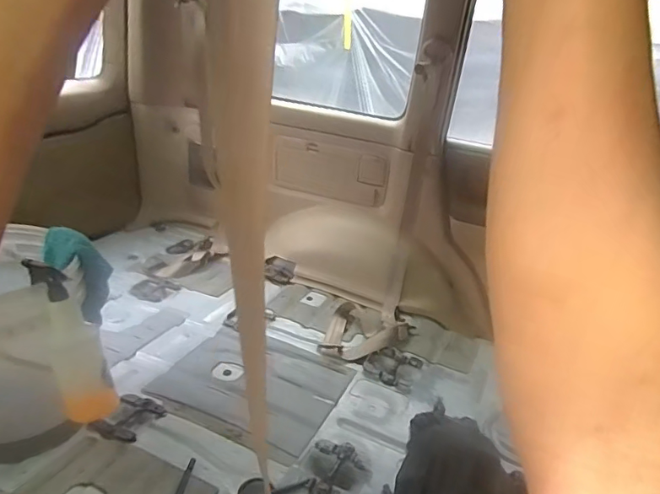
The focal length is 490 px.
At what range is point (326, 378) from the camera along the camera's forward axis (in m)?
1.241

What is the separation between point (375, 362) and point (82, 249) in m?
0.751

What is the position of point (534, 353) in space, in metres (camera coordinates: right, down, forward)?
(0.092, 0.048, 0.211)

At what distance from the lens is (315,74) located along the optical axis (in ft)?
5.501

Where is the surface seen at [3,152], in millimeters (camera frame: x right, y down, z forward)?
(-115, -33, 188)

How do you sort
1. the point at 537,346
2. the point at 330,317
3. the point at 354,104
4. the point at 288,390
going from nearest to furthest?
the point at 537,346 → the point at 288,390 → the point at 330,317 → the point at 354,104

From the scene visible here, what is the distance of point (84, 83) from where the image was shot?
1781 mm

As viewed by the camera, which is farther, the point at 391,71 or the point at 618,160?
the point at 391,71

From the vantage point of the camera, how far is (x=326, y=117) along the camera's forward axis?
5.615 feet

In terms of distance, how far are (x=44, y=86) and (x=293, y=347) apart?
3.842 feet

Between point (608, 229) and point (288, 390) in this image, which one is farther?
point (288, 390)

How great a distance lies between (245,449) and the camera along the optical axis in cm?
98.5

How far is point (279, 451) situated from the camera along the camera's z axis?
3.340 ft

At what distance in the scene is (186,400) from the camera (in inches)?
44.26

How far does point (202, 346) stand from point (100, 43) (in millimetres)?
1090

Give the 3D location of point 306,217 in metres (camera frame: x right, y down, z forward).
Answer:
(-0.077, -0.100, 1.733)

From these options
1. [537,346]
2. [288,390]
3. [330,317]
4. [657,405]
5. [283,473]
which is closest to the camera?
[657,405]

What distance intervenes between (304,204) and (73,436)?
101.7 cm

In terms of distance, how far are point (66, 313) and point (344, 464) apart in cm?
60.2

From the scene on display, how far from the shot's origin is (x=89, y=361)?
87.8 centimetres

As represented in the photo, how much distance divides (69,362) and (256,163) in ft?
3.346

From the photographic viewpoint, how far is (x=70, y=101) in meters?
1.767
